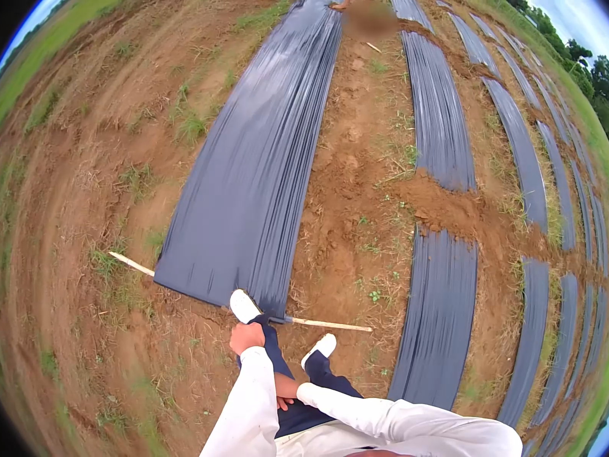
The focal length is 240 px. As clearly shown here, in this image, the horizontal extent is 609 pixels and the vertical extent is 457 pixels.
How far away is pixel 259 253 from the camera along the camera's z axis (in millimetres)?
1186

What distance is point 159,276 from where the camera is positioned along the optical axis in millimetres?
1011

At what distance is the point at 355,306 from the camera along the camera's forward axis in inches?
52.02

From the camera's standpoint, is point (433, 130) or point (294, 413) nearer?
point (294, 413)

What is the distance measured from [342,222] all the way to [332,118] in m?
0.771

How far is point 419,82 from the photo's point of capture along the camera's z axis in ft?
5.103

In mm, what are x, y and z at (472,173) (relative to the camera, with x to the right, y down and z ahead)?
(1295, -436, 1439)

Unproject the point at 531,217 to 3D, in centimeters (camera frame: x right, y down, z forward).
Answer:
(214.1, -11.8, 143.2)

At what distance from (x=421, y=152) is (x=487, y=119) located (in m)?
1.390

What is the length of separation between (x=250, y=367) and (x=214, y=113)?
1624 millimetres

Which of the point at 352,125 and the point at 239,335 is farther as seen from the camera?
the point at 352,125

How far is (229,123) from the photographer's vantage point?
123.6 centimetres

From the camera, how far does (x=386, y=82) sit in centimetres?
168.1

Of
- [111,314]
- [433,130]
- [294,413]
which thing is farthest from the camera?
[433,130]

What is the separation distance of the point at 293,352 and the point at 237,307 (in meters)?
0.453

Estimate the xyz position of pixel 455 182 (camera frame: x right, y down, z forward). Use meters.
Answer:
(1.053, -0.332, 1.377)

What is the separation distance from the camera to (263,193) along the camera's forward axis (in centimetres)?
124.9

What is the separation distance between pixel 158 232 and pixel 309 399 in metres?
1.241

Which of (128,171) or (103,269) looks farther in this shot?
(128,171)

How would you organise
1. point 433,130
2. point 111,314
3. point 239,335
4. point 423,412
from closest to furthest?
point 423,412
point 239,335
point 111,314
point 433,130

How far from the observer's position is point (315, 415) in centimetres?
43.6

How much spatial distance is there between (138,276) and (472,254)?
2.240m

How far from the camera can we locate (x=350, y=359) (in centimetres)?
123.9
